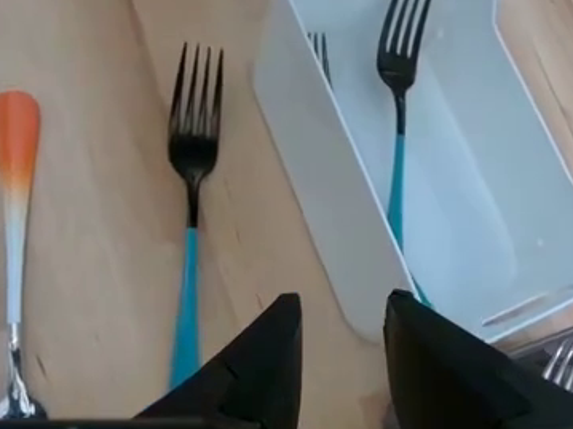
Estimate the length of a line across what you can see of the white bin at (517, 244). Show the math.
True size ≈ 14.4 cm
Opposite edges: (296, 192), (519, 75)
Apparent size = √((519 − 296)² + (192 − 75)²) = 252 px
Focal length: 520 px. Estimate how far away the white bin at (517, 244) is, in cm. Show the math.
Depth = focal length × true size ÷ apparent size = 520 × 14.4 ÷ 252 = 29.7 cm
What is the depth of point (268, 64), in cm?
26.8
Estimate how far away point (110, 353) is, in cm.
23.0
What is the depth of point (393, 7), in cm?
28.9
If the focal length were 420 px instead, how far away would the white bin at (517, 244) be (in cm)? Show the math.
Depth = focal length × true size ÷ apparent size = 420 × 14.4 ÷ 252 = 24.0 cm
